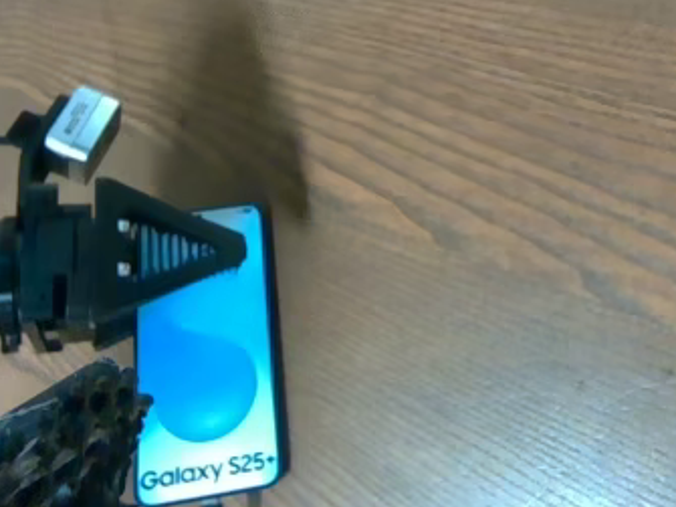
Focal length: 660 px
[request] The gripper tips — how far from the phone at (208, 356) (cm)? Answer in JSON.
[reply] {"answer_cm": 29.1}
